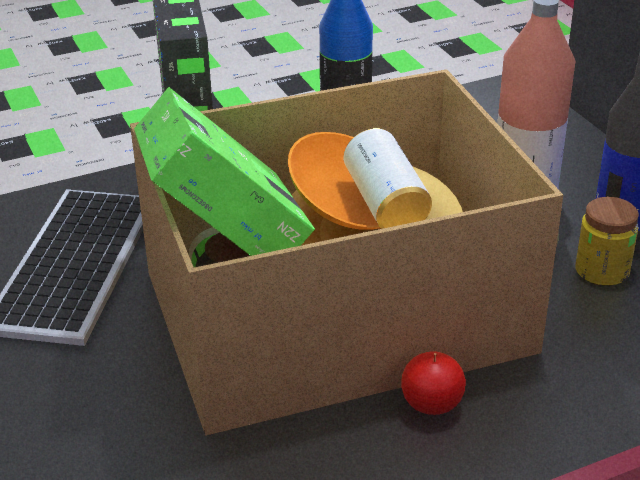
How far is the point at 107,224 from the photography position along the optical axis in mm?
1496

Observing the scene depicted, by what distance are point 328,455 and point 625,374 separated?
1.173 ft

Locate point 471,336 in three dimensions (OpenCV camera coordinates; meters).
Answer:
(0.168, 0.107, 1.252)

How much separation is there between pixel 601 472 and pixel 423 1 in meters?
2.863

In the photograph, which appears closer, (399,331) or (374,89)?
(399,331)

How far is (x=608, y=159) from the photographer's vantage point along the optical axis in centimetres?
139.4

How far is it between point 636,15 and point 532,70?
443 millimetres

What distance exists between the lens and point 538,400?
124.3 cm

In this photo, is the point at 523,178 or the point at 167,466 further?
the point at 523,178

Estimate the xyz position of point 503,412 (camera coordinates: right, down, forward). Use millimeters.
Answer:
(200, 188, 1228)

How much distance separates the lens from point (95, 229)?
1487 millimetres

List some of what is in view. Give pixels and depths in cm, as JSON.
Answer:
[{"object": "box", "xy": [218, 178], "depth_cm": 111.9}, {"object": "jar", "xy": [607, 241], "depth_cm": 135.9}]

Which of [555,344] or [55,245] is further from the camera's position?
[55,245]

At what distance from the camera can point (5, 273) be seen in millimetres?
1440

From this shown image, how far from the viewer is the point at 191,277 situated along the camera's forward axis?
1080mm

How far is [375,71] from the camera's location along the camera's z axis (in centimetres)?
325.6

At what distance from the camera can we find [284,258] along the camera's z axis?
110.4 centimetres

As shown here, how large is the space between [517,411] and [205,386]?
0.342m
